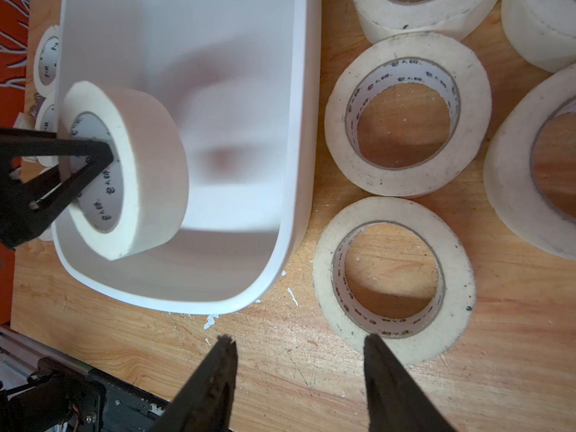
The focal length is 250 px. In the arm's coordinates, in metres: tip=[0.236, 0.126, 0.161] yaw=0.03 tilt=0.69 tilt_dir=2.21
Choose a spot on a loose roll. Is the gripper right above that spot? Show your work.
Loose roll: pixel (458, 297)
Spot straight below the gripper: (370, 278)
Gap right in the image ≈ 0.064 m
Gap up in the image ≈ -0.001 m
Image right, in the arm's axes = (cos(yaw), sin(yaw)) = (cos(0.03), sin(0.03)) = (1.000, 0.030)
Image up, in the arm's axes = (-sin(yaw), cos(yaw)) = (-0.030, 1.000)
Move = gap right × image right + gap up × image up = 0.064 × (1.000, 0.030) + (-0.001) × (-0.030, 1.000) = (0.064, 0.001) m
Target = tip + move = (0.236, 0.126) + (0.064, 0.001) = (0.300, 0.127) m
Length of the move = √(0.064² + 0.001²) = 0.064 m
Lined up (within 0.02 m)? 0.064 ≥ 0.02, so no
